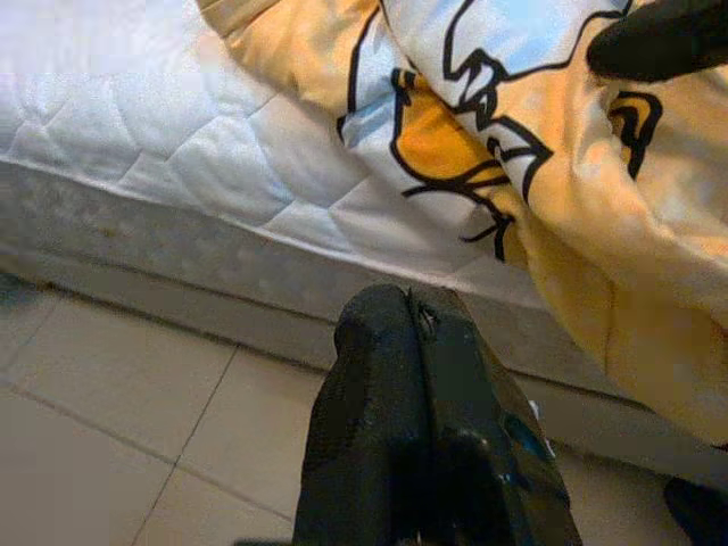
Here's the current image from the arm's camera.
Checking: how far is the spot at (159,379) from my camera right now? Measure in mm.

Approximately 923 millimetres.

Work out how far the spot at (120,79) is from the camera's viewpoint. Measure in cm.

Approximately 48.4 centimetres.

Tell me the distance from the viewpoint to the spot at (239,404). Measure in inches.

Approximately 34.3 inches.

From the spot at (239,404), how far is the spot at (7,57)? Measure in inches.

Approximately 24.8 inches.

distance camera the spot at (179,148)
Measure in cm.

Approximately 45.2 centimetres.

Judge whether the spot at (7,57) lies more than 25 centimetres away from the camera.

Yes.

